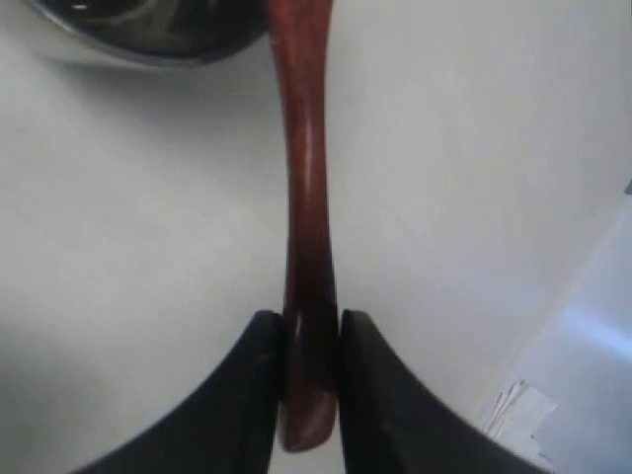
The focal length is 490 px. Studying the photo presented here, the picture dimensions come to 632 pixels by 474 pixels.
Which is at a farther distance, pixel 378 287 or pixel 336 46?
pixel 378 287

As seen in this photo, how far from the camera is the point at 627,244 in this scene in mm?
539

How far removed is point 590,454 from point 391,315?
697mm

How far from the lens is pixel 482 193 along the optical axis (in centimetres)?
32.2

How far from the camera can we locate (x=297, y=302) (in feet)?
0.34

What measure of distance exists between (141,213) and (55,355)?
0.195 feet

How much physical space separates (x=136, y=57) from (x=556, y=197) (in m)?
0.38

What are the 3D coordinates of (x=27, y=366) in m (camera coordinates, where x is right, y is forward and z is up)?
(-0.100, 0.172, -0.053)

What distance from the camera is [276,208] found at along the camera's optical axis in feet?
0.72

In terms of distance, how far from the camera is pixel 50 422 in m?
0.18

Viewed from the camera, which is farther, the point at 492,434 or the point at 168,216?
the point at 492,434

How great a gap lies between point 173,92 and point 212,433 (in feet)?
0.43

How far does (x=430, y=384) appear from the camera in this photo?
366 mm

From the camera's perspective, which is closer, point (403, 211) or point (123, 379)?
point (123, 379)

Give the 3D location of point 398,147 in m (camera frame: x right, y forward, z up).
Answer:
(0.044, 0.255, 0.036)

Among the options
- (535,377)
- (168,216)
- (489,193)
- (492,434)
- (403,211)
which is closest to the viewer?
(168,216)

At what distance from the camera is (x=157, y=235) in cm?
18.6

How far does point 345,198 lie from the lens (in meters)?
0.24

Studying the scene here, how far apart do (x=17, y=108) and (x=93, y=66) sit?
0.03m

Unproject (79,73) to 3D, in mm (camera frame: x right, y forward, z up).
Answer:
(-73, 152, 44)

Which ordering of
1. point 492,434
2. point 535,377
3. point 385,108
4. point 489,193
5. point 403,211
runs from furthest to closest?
point 535,377 > point 492,434 > point 489,193 > point 403,211 > point 385,108

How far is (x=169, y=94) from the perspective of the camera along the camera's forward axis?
0.17 meters
